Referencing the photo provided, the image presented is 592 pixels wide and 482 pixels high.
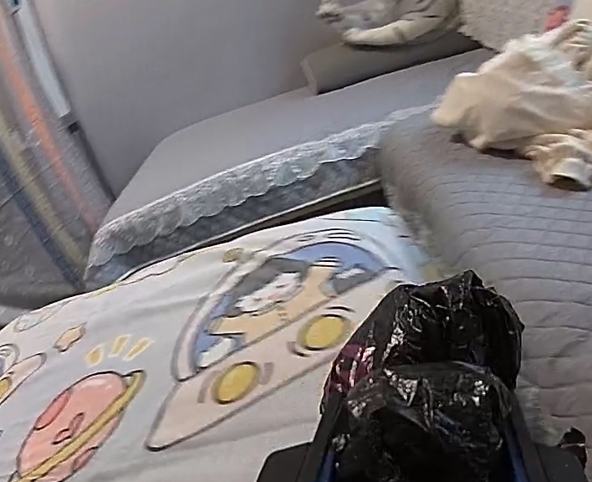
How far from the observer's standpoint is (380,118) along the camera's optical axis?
1.49 meters

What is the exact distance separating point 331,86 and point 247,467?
1.87 meters

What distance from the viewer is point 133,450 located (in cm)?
42.2

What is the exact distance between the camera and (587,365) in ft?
1.54

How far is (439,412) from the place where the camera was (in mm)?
94

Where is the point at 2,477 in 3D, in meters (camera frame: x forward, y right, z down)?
(0.459, -0.343, 0.243)

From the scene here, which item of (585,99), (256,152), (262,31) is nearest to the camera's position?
(585,99)

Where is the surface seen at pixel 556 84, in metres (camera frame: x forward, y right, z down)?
(0.823, 0.460, -0.298)

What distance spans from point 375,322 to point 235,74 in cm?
233.8

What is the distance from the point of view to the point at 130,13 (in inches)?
84.37

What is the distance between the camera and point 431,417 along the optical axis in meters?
0.09

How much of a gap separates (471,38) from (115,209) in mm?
1529

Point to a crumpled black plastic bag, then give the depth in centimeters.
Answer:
[424, 443], 9.1 centimeters

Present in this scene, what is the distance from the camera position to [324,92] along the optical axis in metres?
2.06

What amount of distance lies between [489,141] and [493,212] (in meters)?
0.23

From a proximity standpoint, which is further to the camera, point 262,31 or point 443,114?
point 262,31

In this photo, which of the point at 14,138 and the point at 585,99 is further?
the point at 14,138

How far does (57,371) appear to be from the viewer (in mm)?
599
